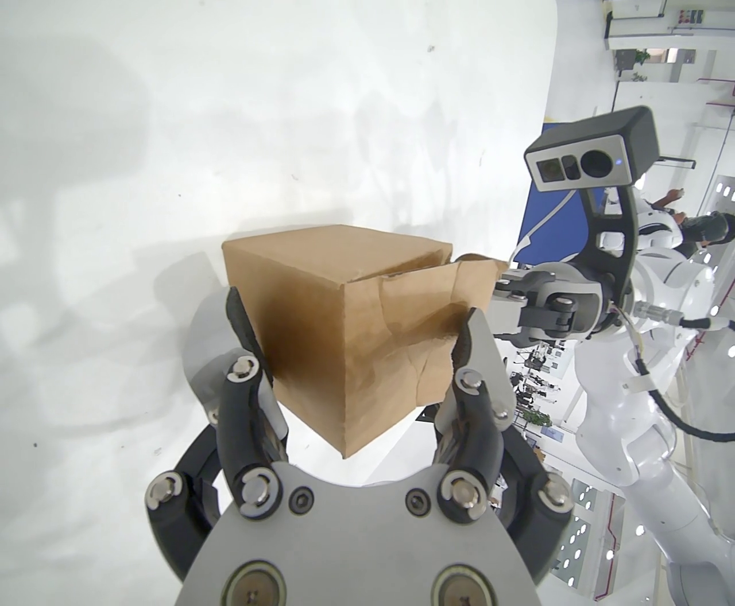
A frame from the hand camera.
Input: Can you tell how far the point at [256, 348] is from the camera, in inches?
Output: Around 4.0in
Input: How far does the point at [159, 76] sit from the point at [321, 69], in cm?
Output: Around 8.1cm
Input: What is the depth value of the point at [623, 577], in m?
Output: Around 3.903m
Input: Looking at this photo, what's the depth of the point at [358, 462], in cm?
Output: Around 32.3cm
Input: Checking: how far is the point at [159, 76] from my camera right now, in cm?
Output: Around 9.0cm
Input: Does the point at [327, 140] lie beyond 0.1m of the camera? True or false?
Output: True
